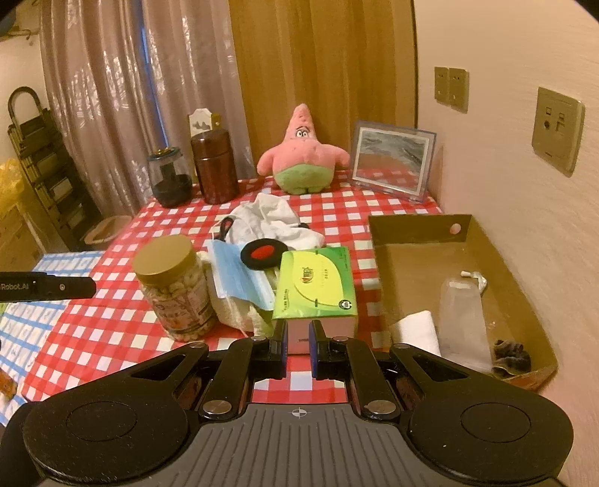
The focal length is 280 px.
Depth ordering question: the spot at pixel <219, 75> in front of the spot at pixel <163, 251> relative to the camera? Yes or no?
No.
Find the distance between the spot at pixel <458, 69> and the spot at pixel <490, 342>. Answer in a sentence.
The distance is about 49.5 cm.
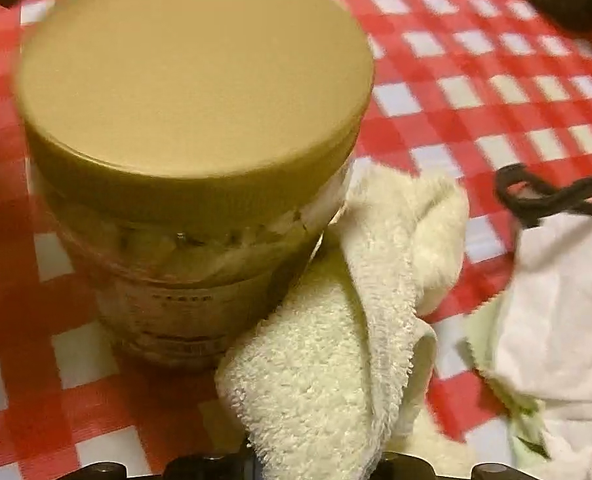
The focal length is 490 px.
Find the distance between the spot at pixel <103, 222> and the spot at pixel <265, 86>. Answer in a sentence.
The distance is about 4.6 cm.
